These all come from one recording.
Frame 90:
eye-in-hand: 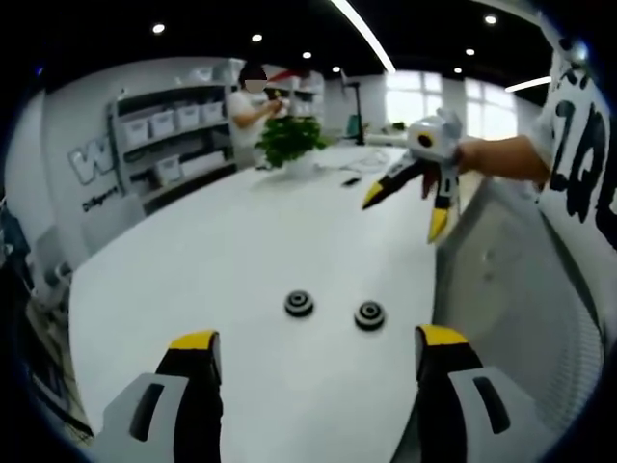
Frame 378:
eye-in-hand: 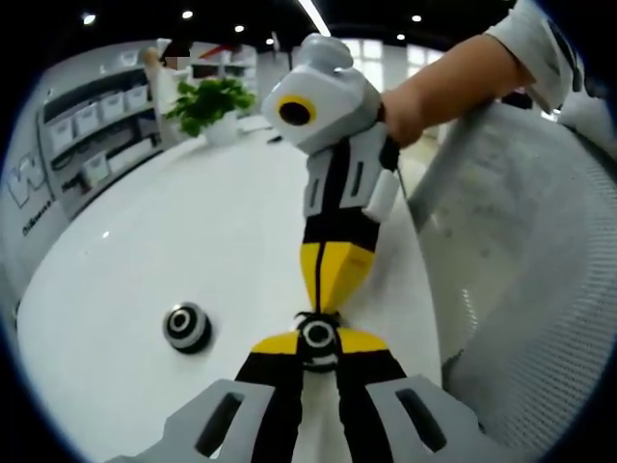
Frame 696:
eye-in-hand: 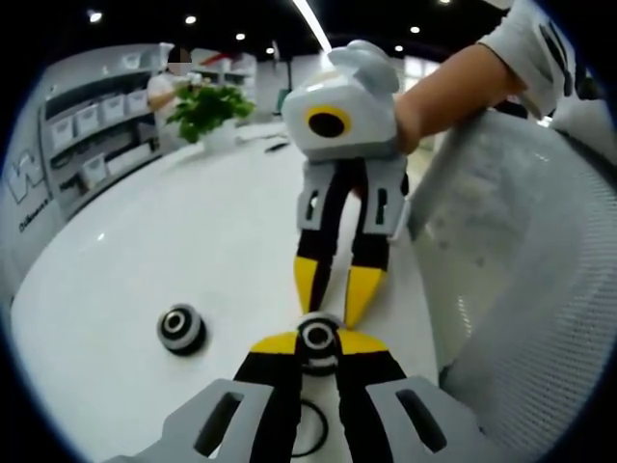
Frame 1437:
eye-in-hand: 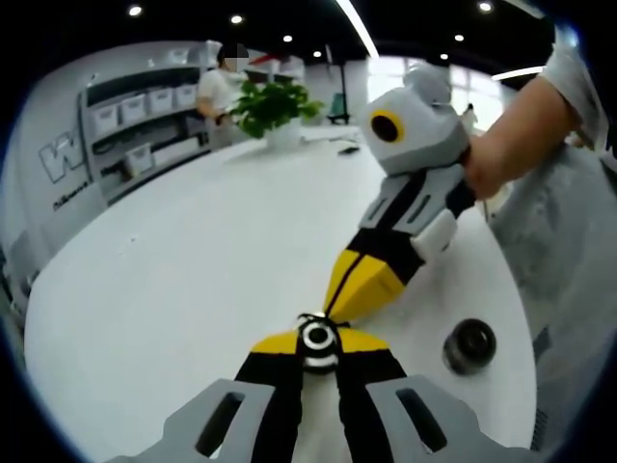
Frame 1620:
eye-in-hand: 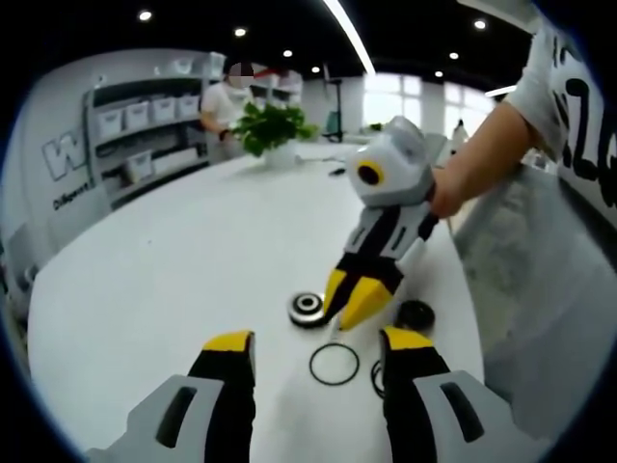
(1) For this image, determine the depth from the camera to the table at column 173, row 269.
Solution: approximately 0.270 m
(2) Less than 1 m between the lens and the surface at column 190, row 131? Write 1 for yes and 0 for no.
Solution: 0
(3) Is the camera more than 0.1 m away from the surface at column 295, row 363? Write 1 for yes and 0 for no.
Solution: 1
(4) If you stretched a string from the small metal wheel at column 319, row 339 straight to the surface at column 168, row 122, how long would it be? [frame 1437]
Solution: approximately 2.835 m
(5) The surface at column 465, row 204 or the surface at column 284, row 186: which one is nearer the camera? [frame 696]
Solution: the surface at column 465, row 204
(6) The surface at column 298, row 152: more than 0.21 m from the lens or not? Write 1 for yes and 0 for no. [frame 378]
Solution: 1
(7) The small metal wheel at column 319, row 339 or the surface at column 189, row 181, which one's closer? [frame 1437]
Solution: the small metal wheel at column 319, row 339
